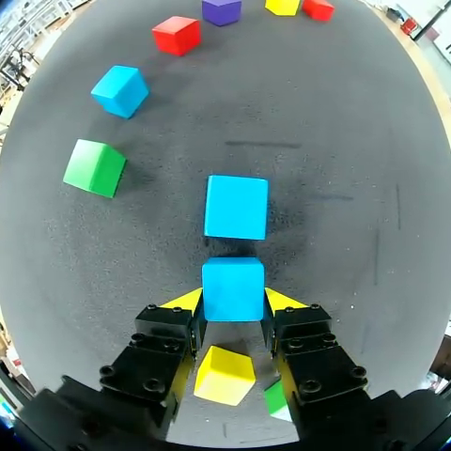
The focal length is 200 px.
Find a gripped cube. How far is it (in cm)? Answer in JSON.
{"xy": [233, 290], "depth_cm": 8.7}
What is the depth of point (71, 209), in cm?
11.5
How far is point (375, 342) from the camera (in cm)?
12.6
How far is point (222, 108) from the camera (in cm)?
12.8
